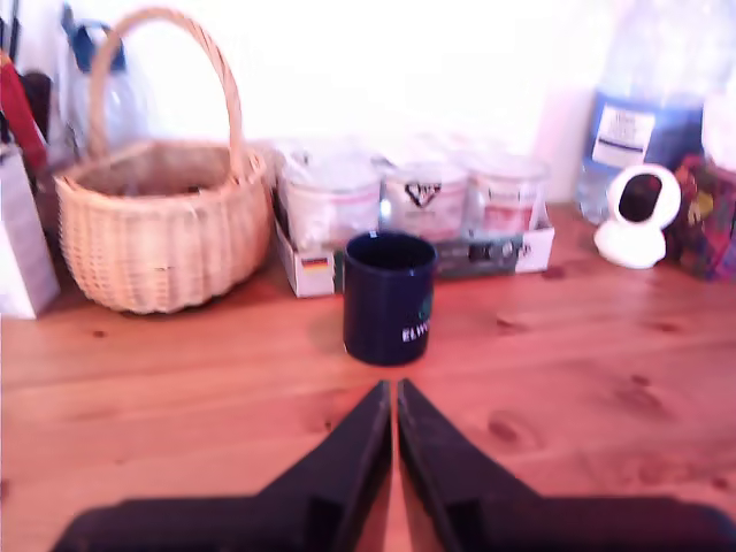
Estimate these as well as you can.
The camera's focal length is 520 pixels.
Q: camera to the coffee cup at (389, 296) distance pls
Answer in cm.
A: 42.4 cm
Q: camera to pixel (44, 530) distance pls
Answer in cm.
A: 31.0 cm
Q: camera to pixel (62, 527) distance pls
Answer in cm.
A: 31.3 cm
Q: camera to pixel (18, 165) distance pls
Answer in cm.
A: 46.9 cm
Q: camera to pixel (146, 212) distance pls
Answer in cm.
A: 44.3 cm
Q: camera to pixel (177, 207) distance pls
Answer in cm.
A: 45.3 cm
